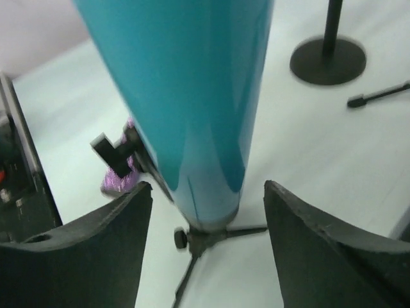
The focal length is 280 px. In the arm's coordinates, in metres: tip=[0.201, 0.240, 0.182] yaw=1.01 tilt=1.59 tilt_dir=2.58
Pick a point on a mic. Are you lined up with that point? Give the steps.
Mic: at (191, 96)
Spot straight below the gripper: (244, 277)
Offset right in the picture ≈ 0.013 m, after correcting for the viewing angle (in raw pixels, the point is left of the landing spot)
Offset up in the picture ≈ -0.023 m, after correcting for the viewing angle (in raw pixels, the point is above the landing spot)
Picture right, in the arm's axes = (cos(yaw), sin(yaw)) = (cos(1.01), sin(1.01)) = (0.532, 0.847)
Picture up, in the arm's axes = (-sin(yaw), cos(yaw)) = (-0.847, 0.532)
Move = offset right * picture right + offset up * picture up = 0.013 * (0.532, 0.847) + (-0.023) * (-0.847, 0.532) = (0.026, -0.001) m
New position = tip + move = (0.201, 0.240) + (0.026, -0.001) = (0.227, 0.239) m
Distance to move = sqrt(0.026^2 + (-0.001)^2) = 0.026 m
Lined up (within 0.02 m)? 0.026 >= 0.02, so no
